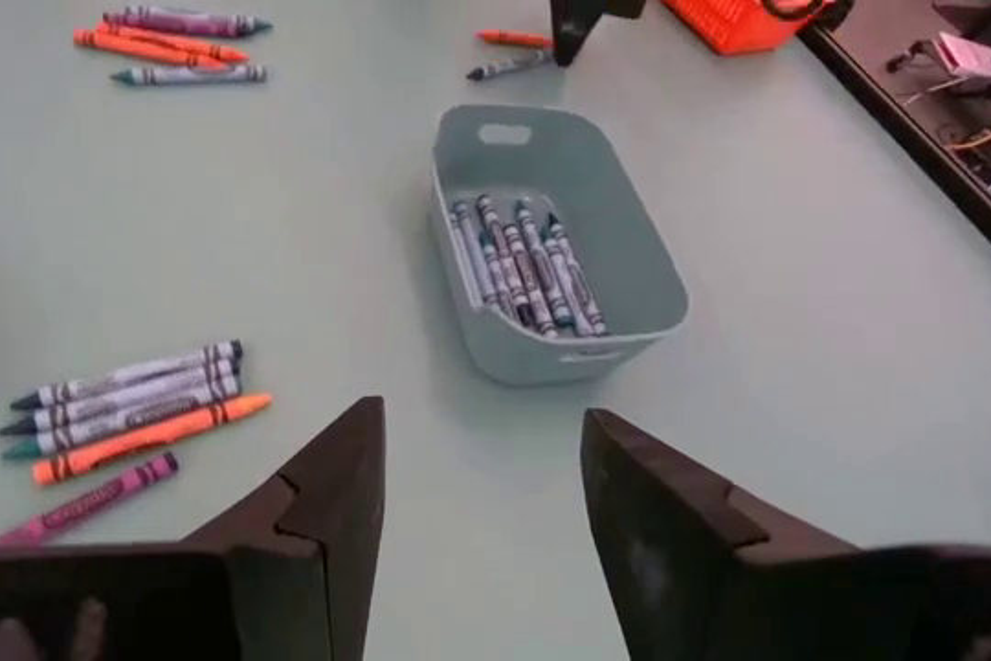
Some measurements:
The grey tray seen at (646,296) is located 22.1 cm from the end effector's fingertips.
